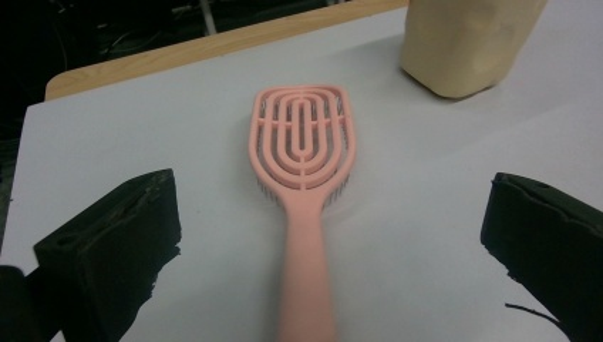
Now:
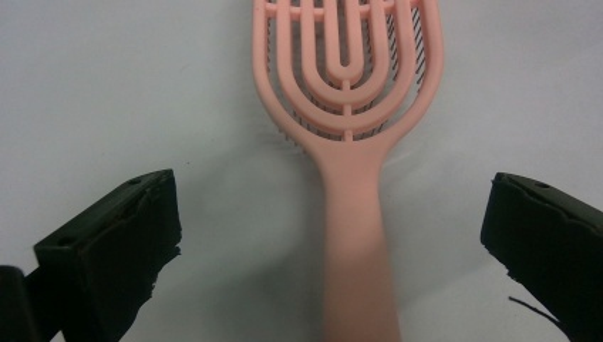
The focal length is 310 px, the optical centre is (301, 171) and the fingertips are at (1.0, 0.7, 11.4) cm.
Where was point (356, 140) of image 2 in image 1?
[307, 189]
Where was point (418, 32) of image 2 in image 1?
[343, 135]
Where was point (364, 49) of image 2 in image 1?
[315, 144]
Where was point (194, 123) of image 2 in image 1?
[205, 188]
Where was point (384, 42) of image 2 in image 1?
[324, 138]
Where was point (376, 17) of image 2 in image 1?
[320, 127]
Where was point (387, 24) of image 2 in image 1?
[327, 131]
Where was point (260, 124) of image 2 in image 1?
[250, 189]
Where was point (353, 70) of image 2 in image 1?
[306, 152]
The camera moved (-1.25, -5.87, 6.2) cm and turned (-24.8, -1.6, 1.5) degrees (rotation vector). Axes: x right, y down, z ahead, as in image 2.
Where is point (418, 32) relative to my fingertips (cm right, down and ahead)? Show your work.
In image 1: (343, 135)
Lens distortion: small
Corrected for the turn = (343, 135) rotated by (24.8, 1.6, -1.5) degrees = (357, -20)
Shift in x = 357 - 418 = -61 px
Pixels from centre = 357 - 301 = 56 px
Depth = (focal length * move right - pixels from centre * move ahead) / shift = (310 * (-1.25) - 56 * 6.2) / (-61) = (-387.5 - 347.2) / (-61) = -734.7 / (-61) = 12.0 cm
Right of the camera = (x - centre x) * depth / focal length = (418 - 301) * 12.0 / 310 = 4.5 cm
Down from the camera = (y - centre y) * depth / focal length = (32 - 171) * 12.0 / 310 = -5.4 cm
From the fingertips = (right, down, depth) - fingertips = (4.5, -5.4, 12.0) - (1.0, 0.7, 11.4) = (3.5, -6.1, 0.6) cm
Would closing now pinch that exact spot? no
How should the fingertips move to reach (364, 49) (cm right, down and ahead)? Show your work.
In image 1: (315, 144)
Lens distortion: small
Corrected for the turn = (315, 144) rotated by (24.8, 1.6, -1.5) degrees = (324, -7)
Shift in y = -7 - 49 = -56 px
Pixels from centre = -7 - 171 = -178 px
Depth = (focal length * move down - pixels from centre * move ahead) / shift = (310 * (-5.87) - (-178) * 6.2) / (-56) = (-1819.7 - (-1103.6)) / (-56) = -716.1 / (-56) = 12.8 cm
Right of the camera = (x - centre x) * depth / focal length = (364 - 301) * 12.8 / 310 = 2.6 cm
Down from the camera = (y - centre y) * depth / focal length = (49 - 171) * 12.8 / 310 = -5.0 cm
From the fingertips = (right, down, depth) - fingertips = (2.6, -5.0, 12.8) - (1.0, 0.7, 11.4) = (1.6, -5.7, 1.4) cm
Would closing now pinch that exact spot? no
